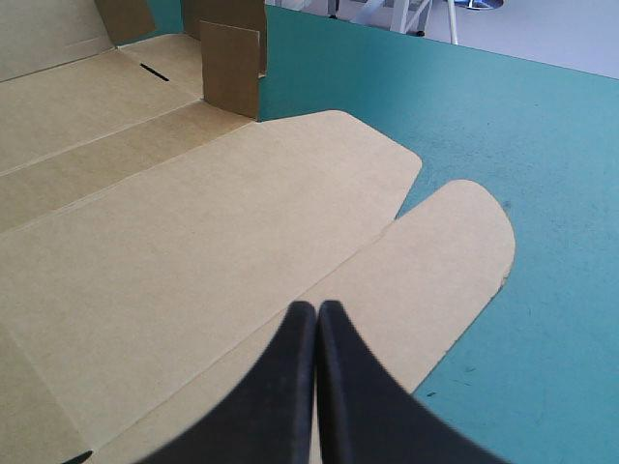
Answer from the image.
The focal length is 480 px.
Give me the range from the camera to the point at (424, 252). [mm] Approx. 383 millimetres.
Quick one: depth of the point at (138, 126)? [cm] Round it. Approx. 49 centimetres.
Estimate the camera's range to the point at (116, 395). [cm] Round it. Approx. 28 centimetres.
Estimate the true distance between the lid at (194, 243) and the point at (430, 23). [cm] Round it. Approx. 242 centimetres.
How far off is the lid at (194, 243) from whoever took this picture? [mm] Approx. 371 millimetres.
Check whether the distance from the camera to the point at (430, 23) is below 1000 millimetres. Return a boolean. False
